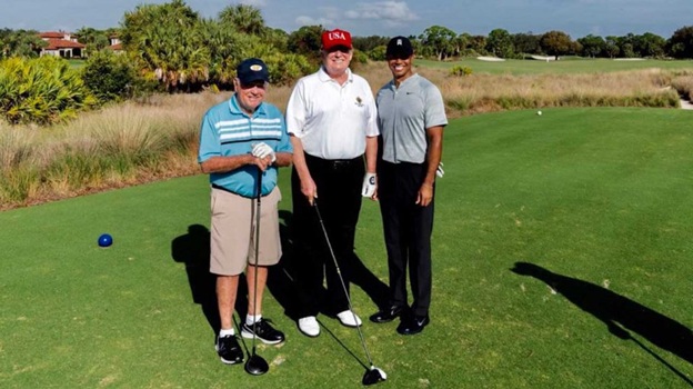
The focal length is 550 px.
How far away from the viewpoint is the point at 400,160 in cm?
411

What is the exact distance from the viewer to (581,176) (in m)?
9.51

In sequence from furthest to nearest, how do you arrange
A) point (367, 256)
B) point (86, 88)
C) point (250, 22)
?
point (250, 22) > point (86, 88) > point (367, 256)

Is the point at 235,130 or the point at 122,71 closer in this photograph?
the point at 235,130

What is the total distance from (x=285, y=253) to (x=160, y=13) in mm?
37020

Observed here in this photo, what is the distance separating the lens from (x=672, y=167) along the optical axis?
10102 millimetres

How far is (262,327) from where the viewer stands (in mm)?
4086

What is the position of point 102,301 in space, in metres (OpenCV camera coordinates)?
(-2.02, 0.89, 4.59)

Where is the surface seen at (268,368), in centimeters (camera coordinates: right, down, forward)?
(-51, 114, 361)

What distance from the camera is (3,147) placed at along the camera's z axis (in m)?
9.30

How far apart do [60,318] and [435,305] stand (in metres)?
2.99

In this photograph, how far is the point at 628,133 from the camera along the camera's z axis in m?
13.2

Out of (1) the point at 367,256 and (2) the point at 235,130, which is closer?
(2) the point at 235,130

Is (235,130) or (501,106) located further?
(501,106)

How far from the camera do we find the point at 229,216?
368 cm

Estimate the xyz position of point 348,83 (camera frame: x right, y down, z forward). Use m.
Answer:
(0.01, -0.81, 4.04)

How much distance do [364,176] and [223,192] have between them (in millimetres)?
1128

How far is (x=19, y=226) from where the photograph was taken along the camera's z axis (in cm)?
670

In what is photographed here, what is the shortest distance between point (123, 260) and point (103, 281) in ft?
1.80

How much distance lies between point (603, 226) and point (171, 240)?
515cm

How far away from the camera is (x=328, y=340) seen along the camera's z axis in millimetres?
4051

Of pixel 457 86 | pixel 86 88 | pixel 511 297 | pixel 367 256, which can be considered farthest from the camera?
pixel 457 86

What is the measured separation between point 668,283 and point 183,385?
4.27m
